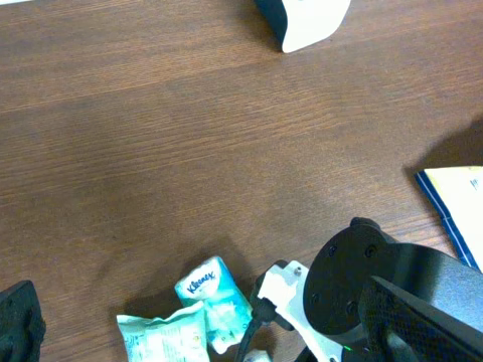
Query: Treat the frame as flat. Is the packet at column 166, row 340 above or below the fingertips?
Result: below
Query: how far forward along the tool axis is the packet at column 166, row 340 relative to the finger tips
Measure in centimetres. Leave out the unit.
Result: 12.8
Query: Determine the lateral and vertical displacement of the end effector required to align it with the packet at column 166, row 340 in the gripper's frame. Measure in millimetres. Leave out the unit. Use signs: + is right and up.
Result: [-32, -183]
